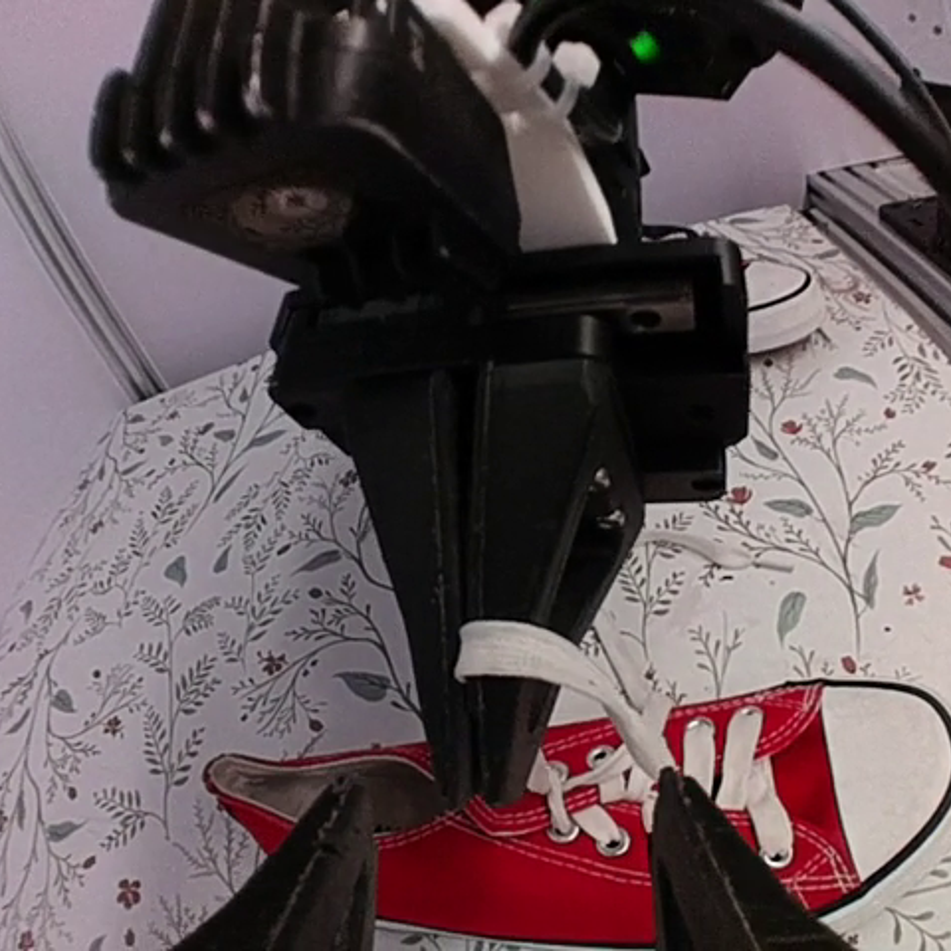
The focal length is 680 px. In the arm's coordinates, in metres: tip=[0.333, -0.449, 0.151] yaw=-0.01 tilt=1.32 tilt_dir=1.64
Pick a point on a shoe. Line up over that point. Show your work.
Shoe: pixel (577, 884)
Where the gripper would land: (621, 922)
Gap right in the picture: about -0.011 m
Gap up in the picture: about 0.012 m
Picture right, in the arm's axes = (cos(yaw), sin(yaw)) = (cos(-0.01), sin(-0.01)) = (1.000, -0.010)
Picture up, in the arm's axes = (-sin(yaw), cos(yaw)) = (0.010, 1.000)
Move = gap right * picture right + gap up * picture up = -0.011 * (1.000, -0.010) + 0.012 * (0.010, 1.000) = (-0.011, 0.012) m
Target = tip + move = (0.333, -0.449) + (-0.011, 0.012) = (0.322, -0.437) m
Length of the move = sqrt((-0.011)^2 + 0.012^2) = 0.016 m
Lined up to begin with (within 0.02 m)? 0.016 < 0.02, so yes
